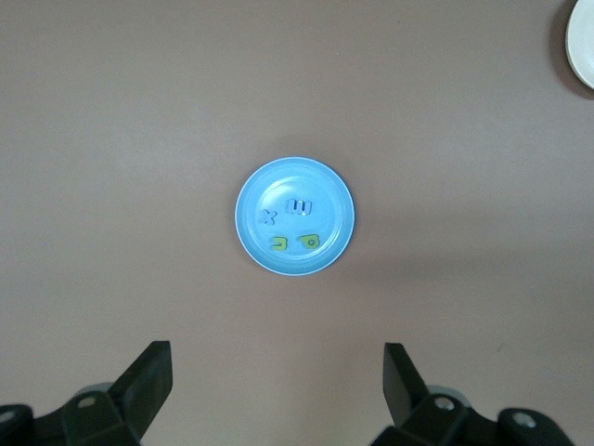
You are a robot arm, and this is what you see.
The camera's distance to the blue plate at (255,245) comes out to 62.2 cm.
Taking depth into account, the blue plate at (255,245) and the surface at (301,255) are 8.0 cm apart.
The surface at (516,73) has a depth from the camera of 60.0 cm.
In camera coordinates, the surface at (474,305) has a depth of 64.9 cm.
The surface at (279,423) has a depth from the camera of 67.7 cm.
From where the picture was taken, the surface at (80,283) is about 63.9 cm away.
